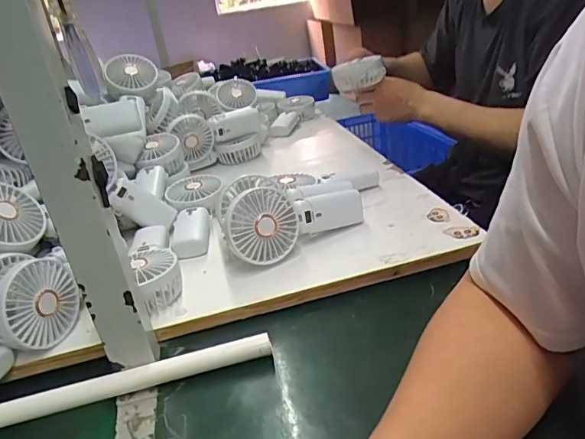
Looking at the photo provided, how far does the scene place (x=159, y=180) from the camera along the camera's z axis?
2.409 feet

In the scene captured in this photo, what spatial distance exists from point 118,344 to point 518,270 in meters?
0.334

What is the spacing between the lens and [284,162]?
968 mm

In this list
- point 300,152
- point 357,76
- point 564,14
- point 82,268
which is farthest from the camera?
point 300,152

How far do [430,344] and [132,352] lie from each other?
0.862ft

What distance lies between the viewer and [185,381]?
1.445ft

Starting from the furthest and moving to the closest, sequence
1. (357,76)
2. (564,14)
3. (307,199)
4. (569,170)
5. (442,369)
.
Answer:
(357,76) > (564,14) > (307,199) > (442,369) > (569,170)

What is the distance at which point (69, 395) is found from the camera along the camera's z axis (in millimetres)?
425

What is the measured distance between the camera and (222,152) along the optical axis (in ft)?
2.933

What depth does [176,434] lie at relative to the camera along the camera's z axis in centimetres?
38.8

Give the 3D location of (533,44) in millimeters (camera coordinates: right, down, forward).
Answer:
(385, -279, 766)

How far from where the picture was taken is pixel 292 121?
1.089 m

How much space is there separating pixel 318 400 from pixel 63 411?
228 millimetres

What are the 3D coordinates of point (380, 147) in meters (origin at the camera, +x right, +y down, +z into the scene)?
(0.349, -0.287, 1.902)

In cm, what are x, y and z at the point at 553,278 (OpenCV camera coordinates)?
(16.6, 3.8, 30.5)

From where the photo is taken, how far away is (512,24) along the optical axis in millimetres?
820

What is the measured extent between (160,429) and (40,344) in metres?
0.161

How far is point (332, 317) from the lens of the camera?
0.499m

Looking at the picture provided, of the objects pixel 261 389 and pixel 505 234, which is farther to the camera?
pixel 261 389

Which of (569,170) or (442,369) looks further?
(442,369)

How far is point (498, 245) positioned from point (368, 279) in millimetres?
197

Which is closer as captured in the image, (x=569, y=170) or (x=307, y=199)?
(x=569, y=170)

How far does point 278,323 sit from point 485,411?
236mm
